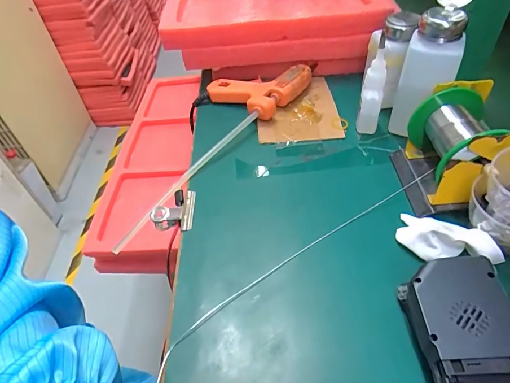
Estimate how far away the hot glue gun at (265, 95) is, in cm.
47.9
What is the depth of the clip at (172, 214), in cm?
35.8
